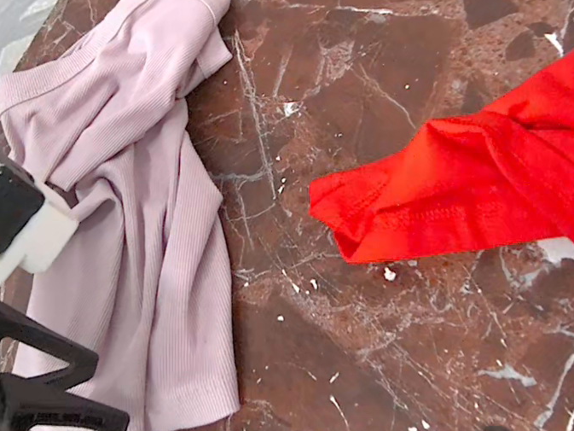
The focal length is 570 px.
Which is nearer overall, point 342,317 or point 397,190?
point 397,190

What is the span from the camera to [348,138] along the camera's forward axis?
13.39 inches

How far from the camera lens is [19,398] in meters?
0.253

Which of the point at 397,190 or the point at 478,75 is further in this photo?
the point at 478,75

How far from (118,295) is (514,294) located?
0.811 ft

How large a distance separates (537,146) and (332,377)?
0.141 metres

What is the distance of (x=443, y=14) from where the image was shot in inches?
13.06

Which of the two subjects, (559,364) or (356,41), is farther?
(356,41)

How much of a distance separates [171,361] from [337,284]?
4.08 inches

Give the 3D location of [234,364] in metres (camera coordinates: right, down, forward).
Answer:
(-0.031, 0.075, 0.333)

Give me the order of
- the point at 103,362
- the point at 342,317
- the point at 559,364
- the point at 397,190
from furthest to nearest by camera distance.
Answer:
the point at 103,362 → the point at 342,317 → the point at 397,190 → the point at 559,364

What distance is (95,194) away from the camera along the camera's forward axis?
1.300 ft

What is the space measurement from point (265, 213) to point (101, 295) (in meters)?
0.129

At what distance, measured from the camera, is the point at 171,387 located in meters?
0.332

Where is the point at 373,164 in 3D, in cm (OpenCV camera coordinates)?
(4.6, -2.8, 31.9)

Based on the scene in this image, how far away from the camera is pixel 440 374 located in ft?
0.906

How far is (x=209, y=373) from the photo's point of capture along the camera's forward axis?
0.323 m

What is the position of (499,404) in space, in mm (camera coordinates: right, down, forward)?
(86, 71, 261)

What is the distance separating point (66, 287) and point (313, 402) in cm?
20.8

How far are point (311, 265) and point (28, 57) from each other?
426mm

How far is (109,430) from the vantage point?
29.7 centimetres

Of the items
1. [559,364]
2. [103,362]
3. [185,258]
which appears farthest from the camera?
[103,362]

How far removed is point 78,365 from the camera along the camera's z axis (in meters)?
0.338
